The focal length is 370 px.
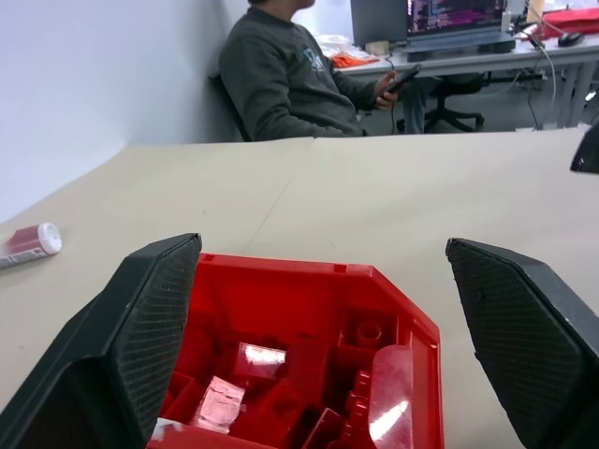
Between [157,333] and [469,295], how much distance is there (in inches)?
2.87

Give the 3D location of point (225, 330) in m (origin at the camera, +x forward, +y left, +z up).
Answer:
(0.268, 0.054, -0.077)

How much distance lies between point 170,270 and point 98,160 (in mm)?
705

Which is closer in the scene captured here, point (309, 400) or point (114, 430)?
point (114, 430)

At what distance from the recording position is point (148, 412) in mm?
68

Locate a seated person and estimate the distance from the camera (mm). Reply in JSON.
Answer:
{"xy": [289, 80], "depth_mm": 973}

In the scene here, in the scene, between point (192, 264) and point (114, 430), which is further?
point (192, 264)

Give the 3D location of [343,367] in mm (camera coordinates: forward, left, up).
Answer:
(210, -26, -81)

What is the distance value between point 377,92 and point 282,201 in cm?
82.0

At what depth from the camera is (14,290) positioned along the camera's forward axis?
39.8 cm

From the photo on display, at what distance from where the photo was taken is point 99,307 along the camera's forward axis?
0.064m

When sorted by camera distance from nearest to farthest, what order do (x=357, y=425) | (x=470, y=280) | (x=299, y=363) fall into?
(x=470, y=280) → (x=357, y=425) → (x=299, y=363)

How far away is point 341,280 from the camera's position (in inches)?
8.78

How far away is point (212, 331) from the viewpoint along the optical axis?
10.33 inches

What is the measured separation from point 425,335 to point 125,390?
188mm

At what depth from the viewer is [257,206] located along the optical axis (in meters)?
0.486

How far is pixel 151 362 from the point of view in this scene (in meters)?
0.069

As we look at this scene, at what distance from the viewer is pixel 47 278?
0.410 m
